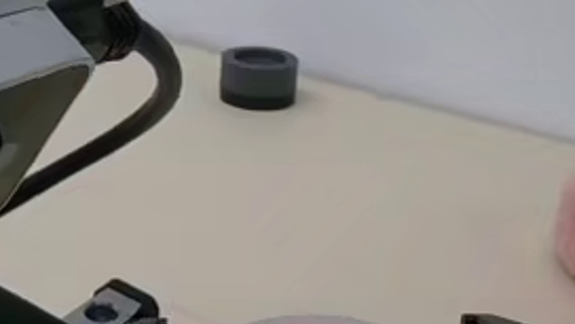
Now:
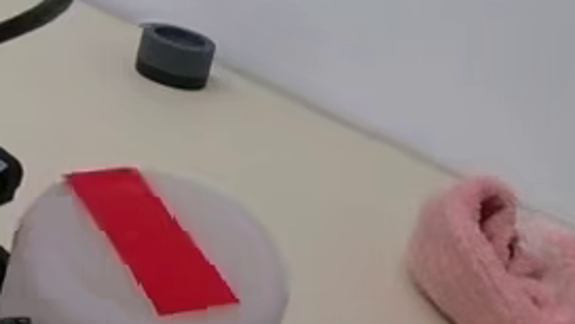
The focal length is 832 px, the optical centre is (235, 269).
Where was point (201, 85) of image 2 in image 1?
[290, 102]
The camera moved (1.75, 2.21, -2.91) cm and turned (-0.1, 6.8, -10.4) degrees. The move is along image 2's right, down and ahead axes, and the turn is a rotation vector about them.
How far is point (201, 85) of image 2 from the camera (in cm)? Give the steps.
Same point in image 1: (290, 102)
Lens distortion: small
Corrected for the turn = (290, 102) rotated by (0.1, -6.8, 10.4) degrees = (221, 105)
Parallax in x = 221 - 201 = 20 px
Pixels from centre = 221 - 235 = -14 px
Depth = (focal length * move right - pixels from centre * move ahead) / parallax = (832 * 1.75 - (-14) * (-2.91)) / 20 = (1456 - 40.74) / 20 = 1415.26 / 20 = 70.8 cm
